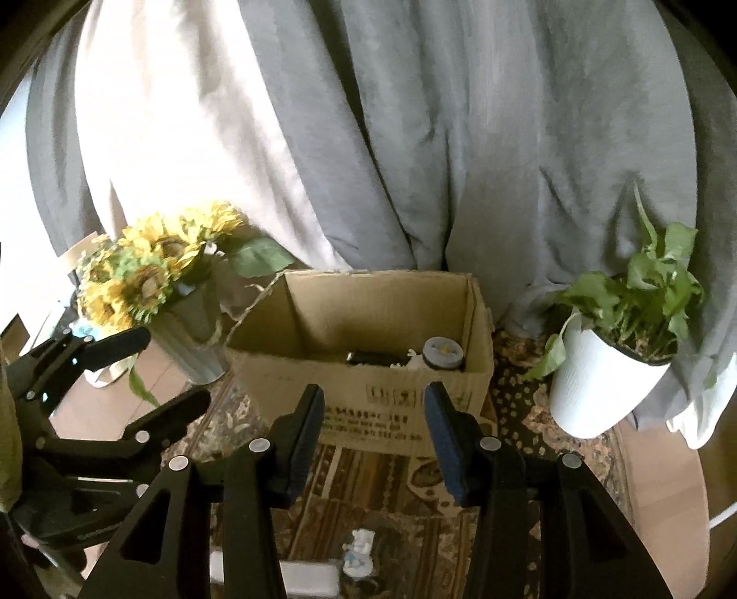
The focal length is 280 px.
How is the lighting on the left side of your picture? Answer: Very bright, partly washed out.
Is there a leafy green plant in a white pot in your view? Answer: Yes, on the right.
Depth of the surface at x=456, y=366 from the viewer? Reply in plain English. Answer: It's roughly 0.319 m from the lens.
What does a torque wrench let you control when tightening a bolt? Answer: How much turning force is applied.
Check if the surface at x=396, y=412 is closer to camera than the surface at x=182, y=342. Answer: Yes.
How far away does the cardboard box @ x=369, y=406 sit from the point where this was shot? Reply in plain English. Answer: About 0.228 m from the camera.
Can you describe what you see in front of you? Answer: Black gripper fingers reach over a patterned cloth holding an open box with a few items inside, a small figurine, yellow flowers and a potted plant, with grey and pale curtains behind.
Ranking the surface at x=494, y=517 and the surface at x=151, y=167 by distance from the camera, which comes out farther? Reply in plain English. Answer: The surface at x=151, y=167 is further away.
